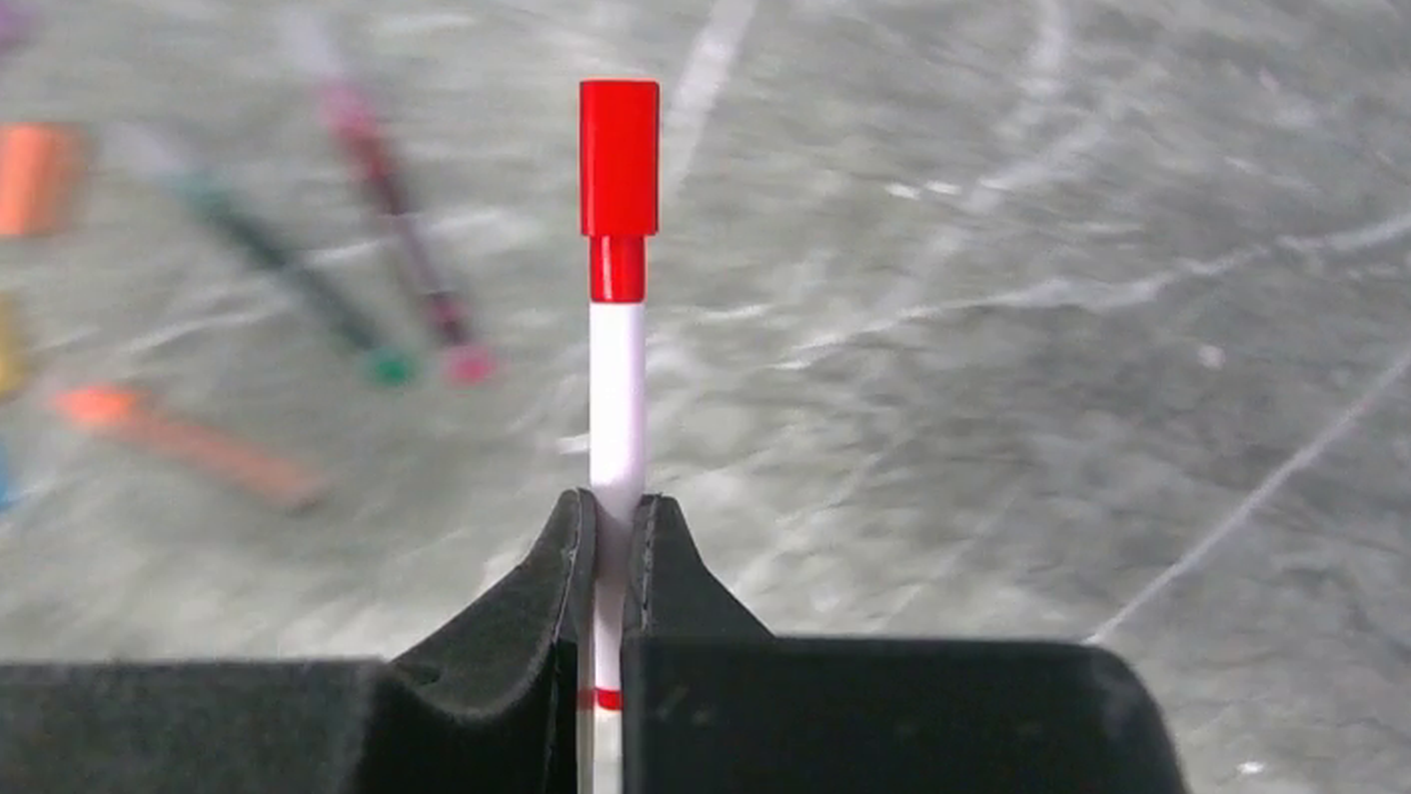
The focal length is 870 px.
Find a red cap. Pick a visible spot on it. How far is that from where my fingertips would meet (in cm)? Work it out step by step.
Where the fingertips would meet: pixel (629, 515), depth ≈ 14.9 cm
Red cap: pixel (620, 101), depth ≈ 12.8 cm
Ahead = object depth − fingertip depth = 12.8 − 14.9 = -2.1 cm
Right of the fingertips ≈ -0.1 cm
Down from the fingertips ≈ -6.4 cm
Straight-line distance = √(ahead² + right² + down²) = √((-2.1)² + (-0.1)² + (-6.4)²) = 6.7 cm
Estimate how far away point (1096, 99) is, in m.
0.24
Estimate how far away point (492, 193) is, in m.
0.28
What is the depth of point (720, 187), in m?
0.26
